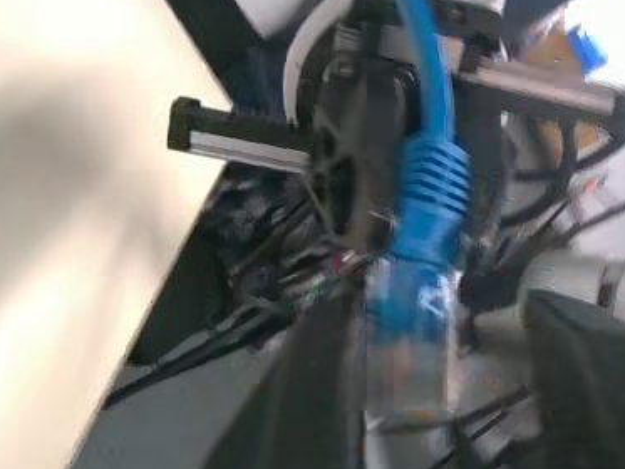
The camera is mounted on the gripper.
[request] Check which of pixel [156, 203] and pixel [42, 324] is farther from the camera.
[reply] pixel [156, 203]
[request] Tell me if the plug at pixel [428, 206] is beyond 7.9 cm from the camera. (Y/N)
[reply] Y
